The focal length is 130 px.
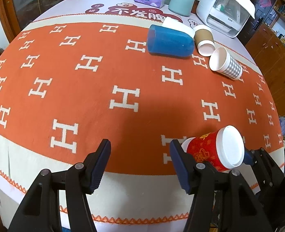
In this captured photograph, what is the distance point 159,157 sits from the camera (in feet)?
0.61

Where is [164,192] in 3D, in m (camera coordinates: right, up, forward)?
(0.033, -0.116, 0.165)

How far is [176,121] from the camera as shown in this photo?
21.5cm

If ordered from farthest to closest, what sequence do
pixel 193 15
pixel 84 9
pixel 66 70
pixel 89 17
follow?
pixel 193 15 > pixel 84 9 > pixel 89 17 > pixel 66 70

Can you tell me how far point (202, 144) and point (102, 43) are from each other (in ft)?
0.97

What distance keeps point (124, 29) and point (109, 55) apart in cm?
13.1

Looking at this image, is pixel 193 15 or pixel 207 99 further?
pixel 193 15

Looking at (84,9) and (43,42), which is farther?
(84,9)

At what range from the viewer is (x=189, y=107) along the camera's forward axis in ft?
0.76

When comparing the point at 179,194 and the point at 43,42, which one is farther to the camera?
the point at 43,42

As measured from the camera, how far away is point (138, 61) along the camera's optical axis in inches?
9.98

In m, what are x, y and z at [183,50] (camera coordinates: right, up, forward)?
(0.095, 0.150, 0.254)

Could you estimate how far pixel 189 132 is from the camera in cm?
21.0

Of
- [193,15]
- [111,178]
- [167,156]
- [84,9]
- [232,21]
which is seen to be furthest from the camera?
[193,15]

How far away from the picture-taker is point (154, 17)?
0.37 meters

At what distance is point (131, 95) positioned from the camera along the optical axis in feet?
0.71

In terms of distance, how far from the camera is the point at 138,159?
0.587 ft

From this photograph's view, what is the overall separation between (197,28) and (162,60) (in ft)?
0.63

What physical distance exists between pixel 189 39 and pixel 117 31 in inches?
7.72

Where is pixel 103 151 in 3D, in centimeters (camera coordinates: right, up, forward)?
(-3.3, -3.0, 10.0)

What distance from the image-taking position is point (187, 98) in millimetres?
240

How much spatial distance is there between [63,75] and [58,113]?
0.08 m

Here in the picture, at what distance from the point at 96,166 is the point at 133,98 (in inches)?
5.94
